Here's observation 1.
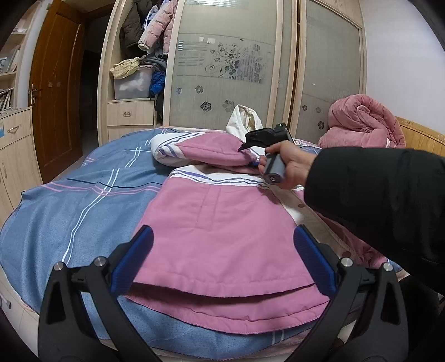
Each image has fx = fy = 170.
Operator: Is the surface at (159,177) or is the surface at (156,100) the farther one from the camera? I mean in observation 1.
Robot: Probably the surface at (156,100).
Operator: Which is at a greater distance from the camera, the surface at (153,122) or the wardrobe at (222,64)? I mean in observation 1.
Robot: It would be the surface at (153,122).
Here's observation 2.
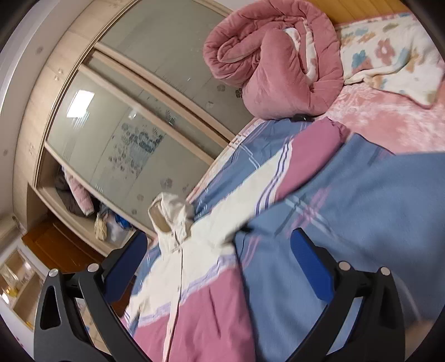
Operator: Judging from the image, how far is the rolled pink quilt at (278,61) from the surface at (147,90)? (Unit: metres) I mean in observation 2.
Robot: 0.928 metres
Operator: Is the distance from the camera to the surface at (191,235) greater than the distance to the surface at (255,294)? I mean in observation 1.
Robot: Yes.
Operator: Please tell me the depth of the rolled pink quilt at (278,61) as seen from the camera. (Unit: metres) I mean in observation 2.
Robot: Maybe 0.443 metres.
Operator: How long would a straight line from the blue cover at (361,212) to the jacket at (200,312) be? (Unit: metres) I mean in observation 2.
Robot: The distance is about 0.346 metres.
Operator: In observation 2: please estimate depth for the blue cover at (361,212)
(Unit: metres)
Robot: It's 0.170 metres away.
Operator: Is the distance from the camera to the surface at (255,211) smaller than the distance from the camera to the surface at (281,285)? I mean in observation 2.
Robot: No.
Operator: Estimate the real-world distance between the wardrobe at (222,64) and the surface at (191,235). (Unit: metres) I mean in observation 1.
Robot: Best guess: 1.187 metres.
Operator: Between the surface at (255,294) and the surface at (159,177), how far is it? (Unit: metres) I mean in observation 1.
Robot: About 0.320 metres apart.
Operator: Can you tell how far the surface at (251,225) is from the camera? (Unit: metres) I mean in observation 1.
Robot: About 0.254 metres from the camera.
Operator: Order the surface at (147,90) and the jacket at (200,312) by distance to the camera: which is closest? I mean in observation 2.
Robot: Going with the jacket at (200,312).
